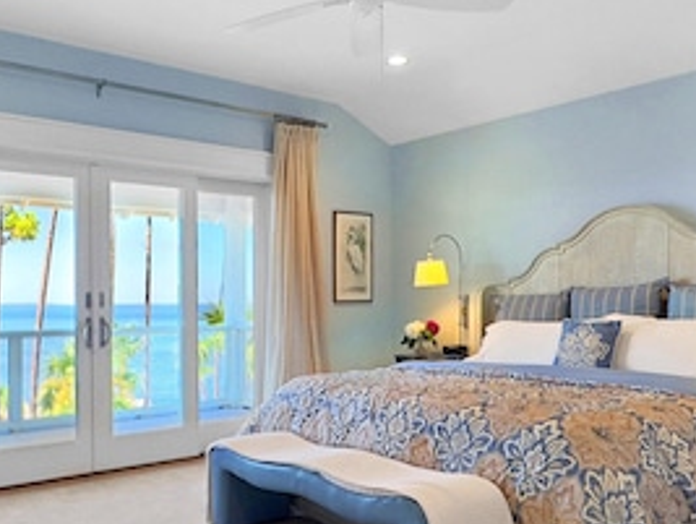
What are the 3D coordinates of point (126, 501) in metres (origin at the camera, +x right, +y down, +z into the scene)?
(-1.30, 1.39, 3.90)

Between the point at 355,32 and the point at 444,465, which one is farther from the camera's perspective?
the point at 355,32

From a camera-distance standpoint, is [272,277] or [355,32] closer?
[355,32]

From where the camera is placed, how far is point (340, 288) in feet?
19.8

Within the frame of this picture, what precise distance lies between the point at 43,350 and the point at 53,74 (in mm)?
1735

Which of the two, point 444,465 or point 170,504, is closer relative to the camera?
point 444,465

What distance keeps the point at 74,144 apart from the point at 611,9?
323 centimetres

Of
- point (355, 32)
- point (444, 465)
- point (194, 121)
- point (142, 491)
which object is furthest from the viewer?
point (194, 121)

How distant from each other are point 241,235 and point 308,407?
7.71 ft

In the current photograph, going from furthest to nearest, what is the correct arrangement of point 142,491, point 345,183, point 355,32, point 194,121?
point 345,183 > point 194,121 > point 142,491 > point 355,32

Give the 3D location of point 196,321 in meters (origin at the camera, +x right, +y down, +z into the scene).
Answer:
(-1.14, 0.46, 5.21)

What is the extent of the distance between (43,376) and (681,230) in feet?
13.4

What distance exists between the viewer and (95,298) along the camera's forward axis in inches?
183

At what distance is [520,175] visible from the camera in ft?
18.7

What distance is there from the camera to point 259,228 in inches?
223

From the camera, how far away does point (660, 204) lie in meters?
4.95

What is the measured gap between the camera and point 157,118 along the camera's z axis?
5.08 metres

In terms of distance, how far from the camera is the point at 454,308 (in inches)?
235

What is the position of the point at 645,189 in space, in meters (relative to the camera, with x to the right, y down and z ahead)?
(1.86, -0.41, 5.04)

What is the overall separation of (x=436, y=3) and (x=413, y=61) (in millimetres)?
2021

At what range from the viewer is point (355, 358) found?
20.1 ft

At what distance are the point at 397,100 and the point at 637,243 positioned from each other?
83.1 inches

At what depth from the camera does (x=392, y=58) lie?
17.2ft
